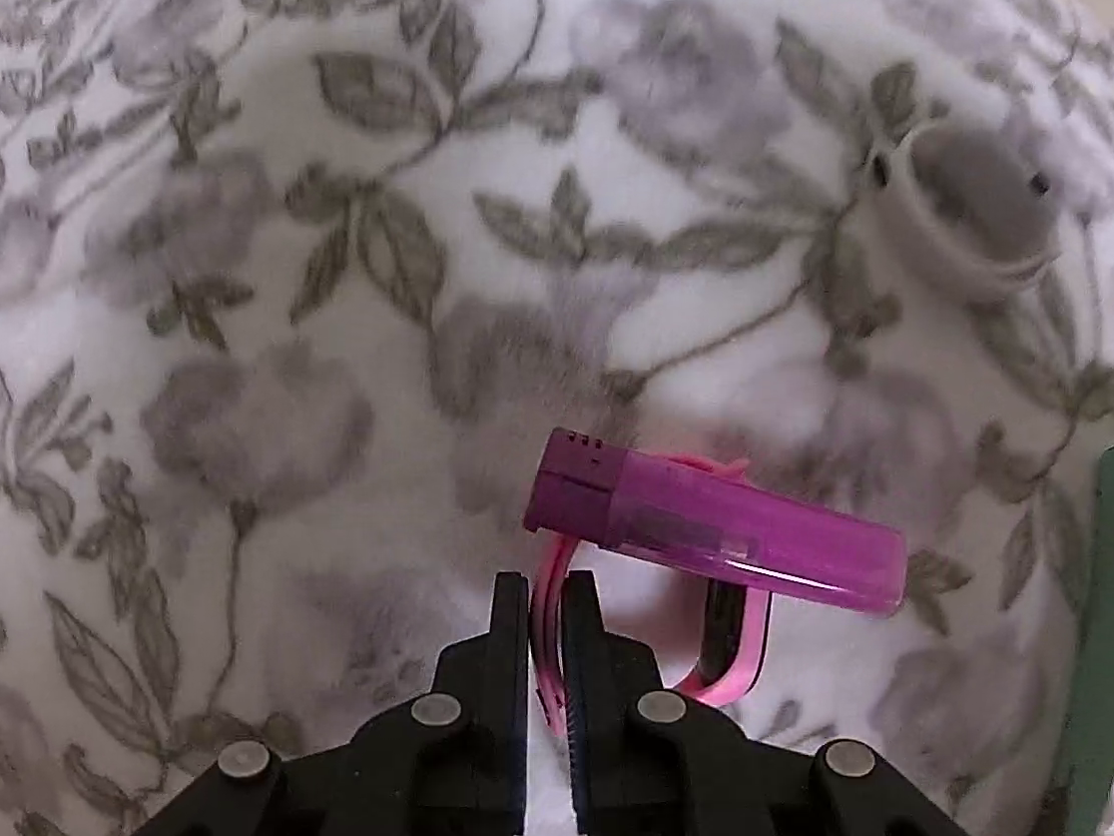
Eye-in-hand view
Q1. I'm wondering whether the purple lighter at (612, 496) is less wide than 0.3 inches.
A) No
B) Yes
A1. A)

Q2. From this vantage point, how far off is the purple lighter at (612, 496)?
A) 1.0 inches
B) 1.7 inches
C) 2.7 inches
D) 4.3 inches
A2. D)

